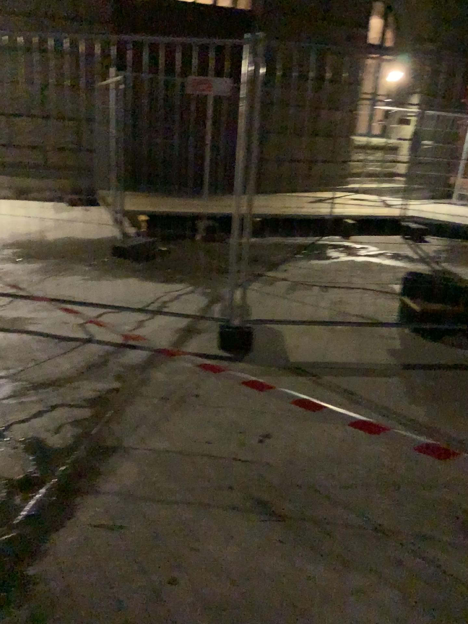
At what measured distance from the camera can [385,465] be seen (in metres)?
2.35

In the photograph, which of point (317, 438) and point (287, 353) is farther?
point (287, 353)

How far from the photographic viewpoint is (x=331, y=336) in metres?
3.76

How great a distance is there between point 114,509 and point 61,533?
0.69 ft

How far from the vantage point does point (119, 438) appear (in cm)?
243

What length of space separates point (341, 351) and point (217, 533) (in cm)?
195

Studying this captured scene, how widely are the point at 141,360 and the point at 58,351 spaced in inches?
21.1

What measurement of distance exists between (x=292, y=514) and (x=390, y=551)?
37cm

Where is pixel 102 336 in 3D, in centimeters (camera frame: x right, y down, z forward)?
(-91, 22, 359)

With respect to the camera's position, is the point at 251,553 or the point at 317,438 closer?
the point at 251,553

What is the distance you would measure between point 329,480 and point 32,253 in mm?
2699

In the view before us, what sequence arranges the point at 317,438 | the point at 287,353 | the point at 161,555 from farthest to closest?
the point at 287,353
the point at 317,438
the point at 161,555

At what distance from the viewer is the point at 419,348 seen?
365 centimetres

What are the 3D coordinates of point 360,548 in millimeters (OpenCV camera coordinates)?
(457, 870, 1854)

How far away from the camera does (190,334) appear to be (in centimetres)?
370

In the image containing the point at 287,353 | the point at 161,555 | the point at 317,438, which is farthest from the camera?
the point at 287,353

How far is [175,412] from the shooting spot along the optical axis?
2.69m

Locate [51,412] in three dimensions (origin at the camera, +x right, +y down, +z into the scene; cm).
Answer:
(-91, 54, 260)

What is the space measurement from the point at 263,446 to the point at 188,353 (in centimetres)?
111

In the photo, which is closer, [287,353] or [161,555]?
[161,555]

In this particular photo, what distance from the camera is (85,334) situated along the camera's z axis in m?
3.59

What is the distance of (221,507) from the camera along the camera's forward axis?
6.61 ft

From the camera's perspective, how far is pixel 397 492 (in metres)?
2.16
